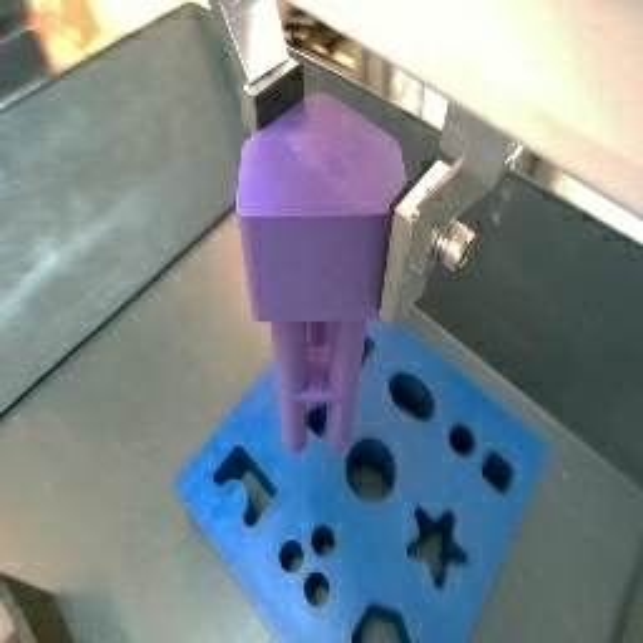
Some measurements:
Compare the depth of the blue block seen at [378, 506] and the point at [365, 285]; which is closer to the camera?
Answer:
the point at [365, 285]
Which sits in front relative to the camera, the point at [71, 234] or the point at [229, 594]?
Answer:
the point at [229, 594]
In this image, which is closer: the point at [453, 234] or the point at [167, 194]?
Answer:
the point at [453, 234]
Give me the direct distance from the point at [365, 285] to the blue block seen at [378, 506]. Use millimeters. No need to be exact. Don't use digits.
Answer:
two hundred twenty-three millimetres
